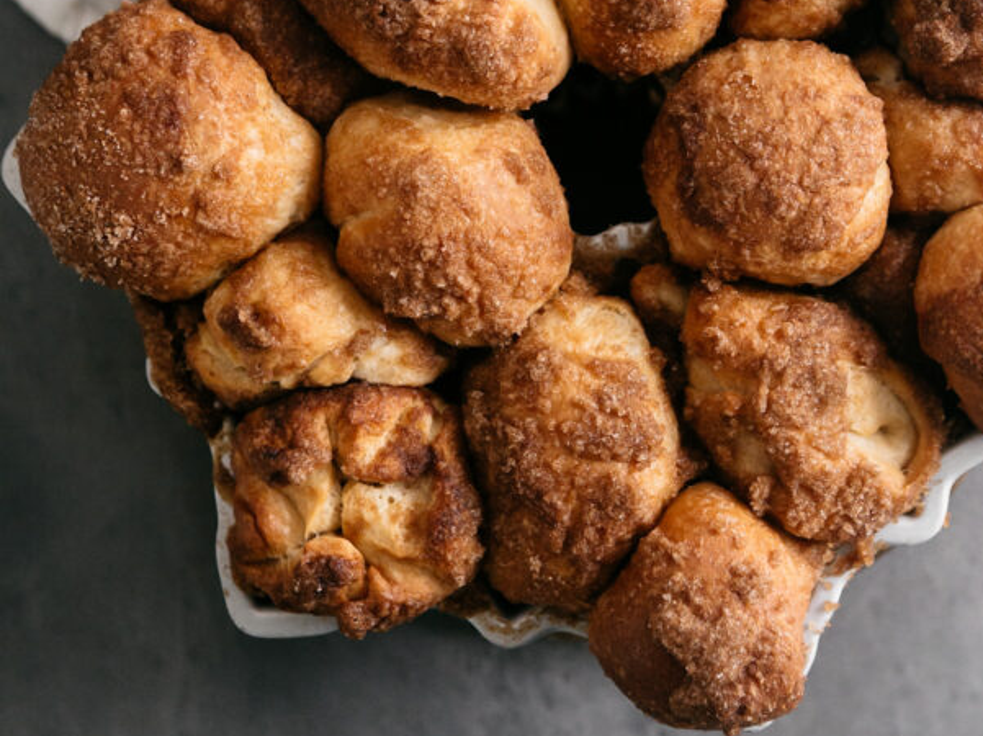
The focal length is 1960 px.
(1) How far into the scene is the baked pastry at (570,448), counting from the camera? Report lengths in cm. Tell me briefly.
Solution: The range from the camera to the baked pastry at (570,448) is 41.3 cm.
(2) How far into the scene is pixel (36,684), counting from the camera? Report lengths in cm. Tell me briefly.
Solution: The range from the camera to pixel (36,684) is 55.0 cm.
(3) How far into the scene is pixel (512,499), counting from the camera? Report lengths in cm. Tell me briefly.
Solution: The range from the camera to pixel (512,499) is 41.7 cm.
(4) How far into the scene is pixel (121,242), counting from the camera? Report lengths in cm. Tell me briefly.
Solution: The range from the camera to pixel (121,242) is 41.4 cm.
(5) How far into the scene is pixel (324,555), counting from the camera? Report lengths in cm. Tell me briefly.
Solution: The range from the camera to pixel (324,555) is 41.3 cm.
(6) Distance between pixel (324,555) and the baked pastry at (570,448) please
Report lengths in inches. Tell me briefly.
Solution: The baked pastry at (570,448) lies at a distance from pixel (324,555) of about 2.2 in.
